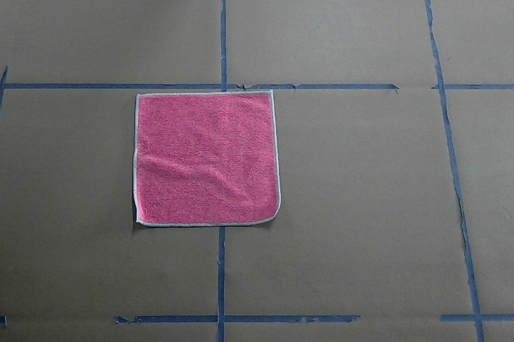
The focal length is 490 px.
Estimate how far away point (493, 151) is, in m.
0.857
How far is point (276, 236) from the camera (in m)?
0.801
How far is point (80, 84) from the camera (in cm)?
89.8
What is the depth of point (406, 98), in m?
0.893
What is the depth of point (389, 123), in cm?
87.4
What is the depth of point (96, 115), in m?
0.881
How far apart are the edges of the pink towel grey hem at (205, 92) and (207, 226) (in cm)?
24.1
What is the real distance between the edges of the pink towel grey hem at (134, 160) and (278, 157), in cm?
24.8
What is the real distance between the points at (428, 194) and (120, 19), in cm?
64.6
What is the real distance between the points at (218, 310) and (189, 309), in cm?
4.5
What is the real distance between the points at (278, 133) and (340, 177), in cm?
13.1
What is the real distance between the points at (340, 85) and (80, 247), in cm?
53.0
